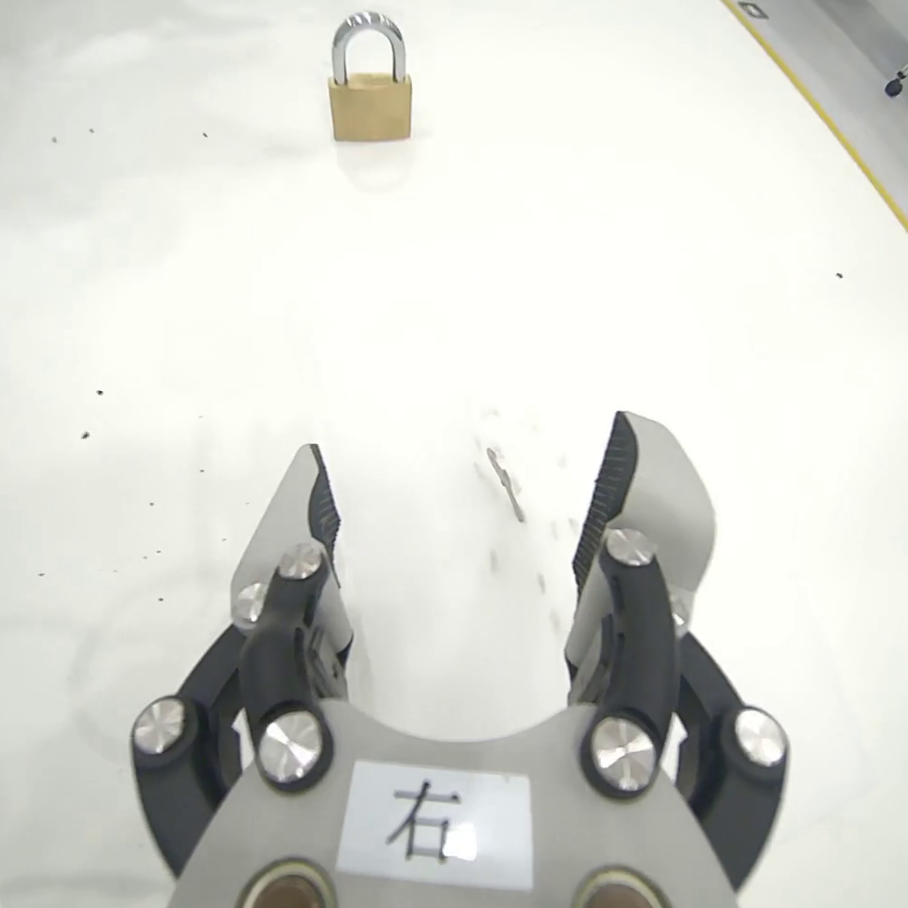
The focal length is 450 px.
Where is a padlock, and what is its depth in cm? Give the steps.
Location: (370, 98)
Edge pixels: (331, 76), (409, 76)
Size in the image = 409 − 331 = 78 px
Actual size ≈ 4.3 cm
Distance from the camera = focal length × actual size / size in the image = 450 × 4.3 / 78 = 24.8 cm
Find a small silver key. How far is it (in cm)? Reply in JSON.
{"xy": [505, 481], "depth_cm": 20.0}
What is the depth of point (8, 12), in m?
0.290
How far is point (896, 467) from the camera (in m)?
0.225
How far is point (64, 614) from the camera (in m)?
0.170
